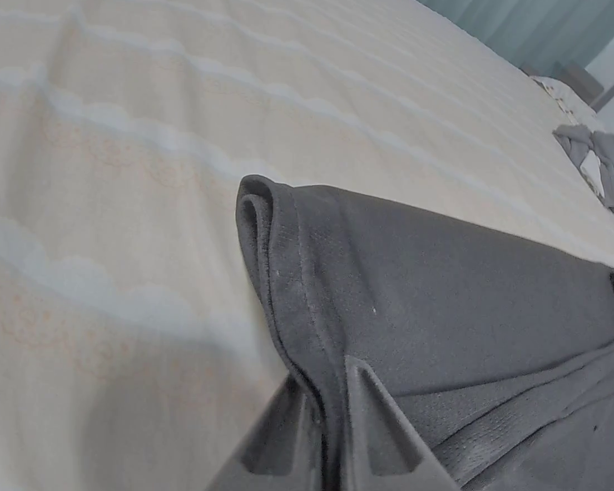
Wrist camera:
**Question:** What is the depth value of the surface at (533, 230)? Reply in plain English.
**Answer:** From the viewpoint of this photo, the surface at (533, 230) is 22 cm away.

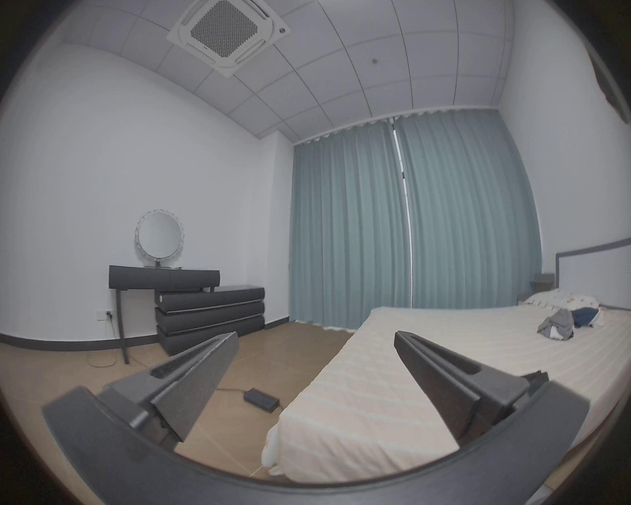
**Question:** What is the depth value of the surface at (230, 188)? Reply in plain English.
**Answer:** From the viewpoint of this photo, the surface at (230, 188) is 209 cm away.

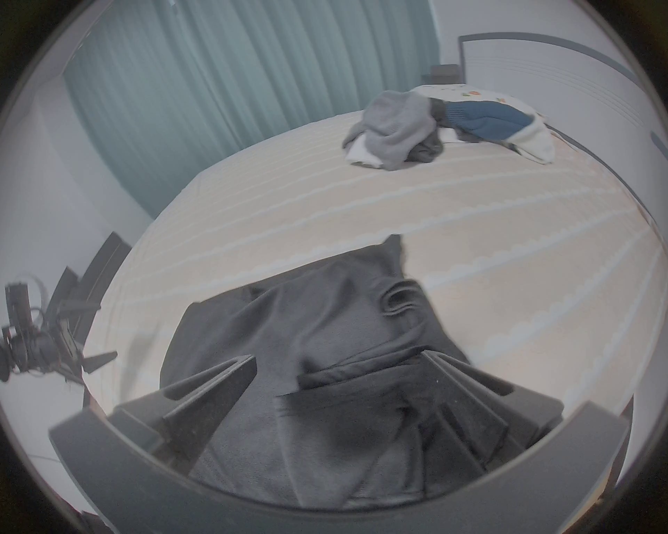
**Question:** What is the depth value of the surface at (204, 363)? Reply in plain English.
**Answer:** From the viewpoint of this photo, the surface at (204, 363) is 15 cm away.

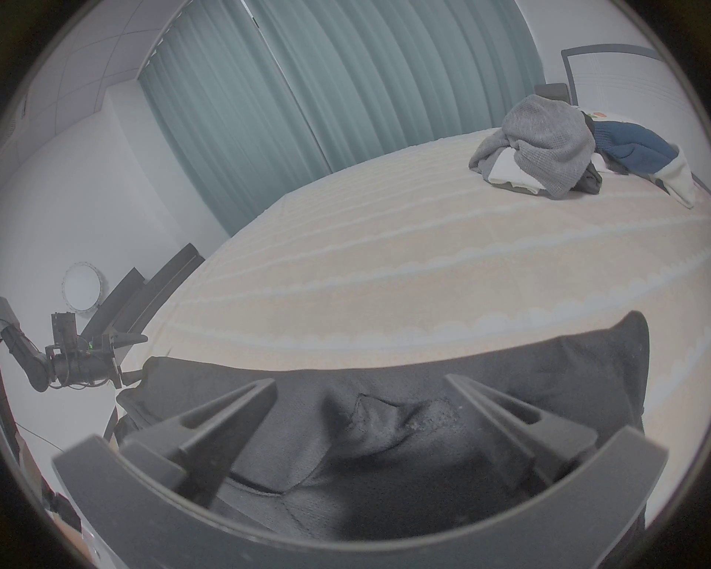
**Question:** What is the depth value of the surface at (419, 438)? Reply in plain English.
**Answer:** From the viewpoint of this photo, the surface at (419, 438) is 7 cm away.

